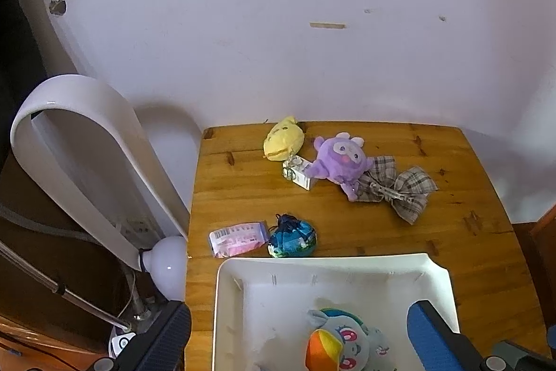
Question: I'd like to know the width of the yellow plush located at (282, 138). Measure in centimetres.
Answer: about 7.7cm

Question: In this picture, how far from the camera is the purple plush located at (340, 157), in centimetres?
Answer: about 46.2cm

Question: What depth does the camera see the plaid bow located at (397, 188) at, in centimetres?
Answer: about 48.3cm

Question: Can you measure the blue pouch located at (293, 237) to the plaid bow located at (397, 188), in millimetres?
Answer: about 210mm

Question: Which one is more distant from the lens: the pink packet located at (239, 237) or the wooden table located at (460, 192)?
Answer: the wooden table

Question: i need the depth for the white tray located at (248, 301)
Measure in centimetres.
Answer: about 38.7cm

